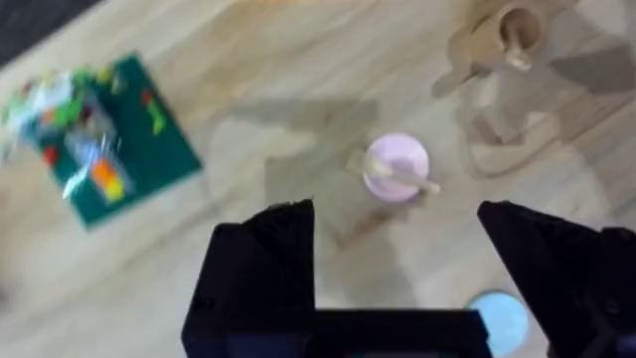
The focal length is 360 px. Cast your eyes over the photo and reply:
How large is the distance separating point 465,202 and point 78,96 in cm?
43.2

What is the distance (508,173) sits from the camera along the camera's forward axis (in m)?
0.442

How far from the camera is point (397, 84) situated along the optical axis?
0.432 m

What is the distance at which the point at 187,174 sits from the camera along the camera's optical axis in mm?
435

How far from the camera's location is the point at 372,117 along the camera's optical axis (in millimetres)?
434

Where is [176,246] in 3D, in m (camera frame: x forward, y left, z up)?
(0.443, 0.170, -0.077)

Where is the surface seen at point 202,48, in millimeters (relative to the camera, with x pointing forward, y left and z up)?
(425, 133, 158)

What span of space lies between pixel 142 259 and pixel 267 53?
292 millimetres

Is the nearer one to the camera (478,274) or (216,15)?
(216,15)

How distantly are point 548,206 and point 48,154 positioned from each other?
60.8 centimetres

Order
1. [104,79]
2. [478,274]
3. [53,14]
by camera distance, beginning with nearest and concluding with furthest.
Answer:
[104,79]
[478,274]
[53,14]

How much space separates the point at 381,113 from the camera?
1.425 ft

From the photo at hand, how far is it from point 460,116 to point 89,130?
0.409 m

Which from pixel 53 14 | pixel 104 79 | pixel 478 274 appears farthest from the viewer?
pixel 53 14

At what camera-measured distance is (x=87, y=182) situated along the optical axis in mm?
433

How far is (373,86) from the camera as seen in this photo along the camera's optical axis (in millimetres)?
432

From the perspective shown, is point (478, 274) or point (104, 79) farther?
point (478, 274)

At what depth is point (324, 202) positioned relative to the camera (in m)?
0.441

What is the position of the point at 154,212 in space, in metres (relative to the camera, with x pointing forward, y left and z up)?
(0.439, 0.195, -0.036)

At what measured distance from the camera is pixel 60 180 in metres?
0.433

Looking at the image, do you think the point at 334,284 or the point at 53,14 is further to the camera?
the point at 53,14

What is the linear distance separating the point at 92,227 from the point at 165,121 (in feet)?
0.513

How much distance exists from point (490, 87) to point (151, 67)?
0.403 meters
